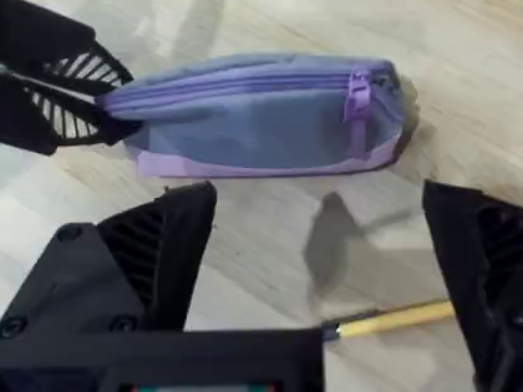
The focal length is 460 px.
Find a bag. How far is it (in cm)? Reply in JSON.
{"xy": [252, 116], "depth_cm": 28.1}
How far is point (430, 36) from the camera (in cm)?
34.7
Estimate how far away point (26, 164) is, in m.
0.42
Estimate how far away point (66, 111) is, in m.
0.30
